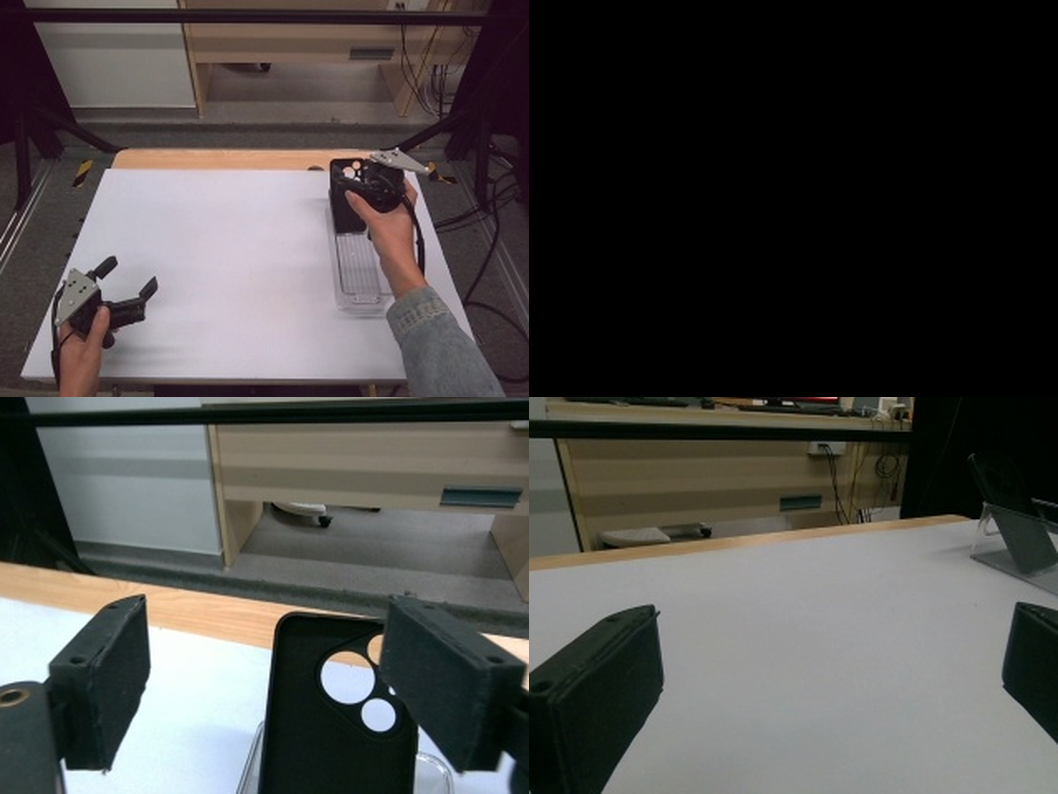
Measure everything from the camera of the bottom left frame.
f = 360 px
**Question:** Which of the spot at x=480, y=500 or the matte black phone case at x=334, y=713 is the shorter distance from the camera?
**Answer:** The matte black phone case at x=334, y=713, by the look of it.

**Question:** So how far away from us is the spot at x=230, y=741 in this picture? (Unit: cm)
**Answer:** Roughly 27.8 cm from the viewpoint.

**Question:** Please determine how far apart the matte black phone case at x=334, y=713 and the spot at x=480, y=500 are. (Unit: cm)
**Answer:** About 126.5 cm.

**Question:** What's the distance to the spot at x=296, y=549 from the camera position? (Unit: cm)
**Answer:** Roughly 174.5 cm from the viewpoint.

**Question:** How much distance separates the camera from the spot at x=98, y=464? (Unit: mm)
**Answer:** That's 1464 mm.

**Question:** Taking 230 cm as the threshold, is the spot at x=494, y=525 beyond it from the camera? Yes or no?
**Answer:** No

